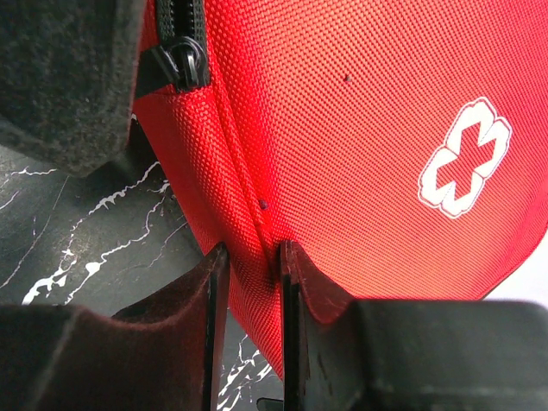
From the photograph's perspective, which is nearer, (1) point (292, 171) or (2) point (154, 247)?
(1) point (292, 171)

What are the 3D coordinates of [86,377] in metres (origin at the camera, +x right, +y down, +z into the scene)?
(-0.021, 0.019, 0.038)

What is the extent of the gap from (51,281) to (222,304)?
11.1cm

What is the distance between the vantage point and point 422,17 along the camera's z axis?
0.127m

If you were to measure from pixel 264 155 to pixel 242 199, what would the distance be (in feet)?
0.056

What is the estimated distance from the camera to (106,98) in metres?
0.054

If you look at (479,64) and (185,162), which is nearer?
(185,162)

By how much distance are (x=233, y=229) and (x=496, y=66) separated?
0.141 metres

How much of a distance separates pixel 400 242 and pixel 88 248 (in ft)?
0.531

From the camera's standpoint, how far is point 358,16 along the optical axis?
11.4 cm

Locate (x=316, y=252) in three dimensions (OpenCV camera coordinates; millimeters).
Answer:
(19, 21, 151)

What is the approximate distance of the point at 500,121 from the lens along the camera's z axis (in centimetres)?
17.0

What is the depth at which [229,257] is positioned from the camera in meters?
0.134

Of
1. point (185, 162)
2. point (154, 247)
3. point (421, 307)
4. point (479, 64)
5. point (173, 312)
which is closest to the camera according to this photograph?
point (421, 307)

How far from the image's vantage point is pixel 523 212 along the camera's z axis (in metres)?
0.221

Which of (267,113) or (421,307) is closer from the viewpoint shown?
(421,307)

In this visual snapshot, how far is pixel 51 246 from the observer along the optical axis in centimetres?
16.5

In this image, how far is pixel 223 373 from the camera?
255mm

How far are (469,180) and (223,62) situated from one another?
5.69 inches

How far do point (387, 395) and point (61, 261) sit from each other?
0.184 meters

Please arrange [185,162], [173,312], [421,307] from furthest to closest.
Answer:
1. [185,162]
2. [173,312]
3. [421,307]

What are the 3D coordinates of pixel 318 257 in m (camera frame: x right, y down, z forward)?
(0.020, 0.023, 0.153)

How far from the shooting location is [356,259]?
16.4cm
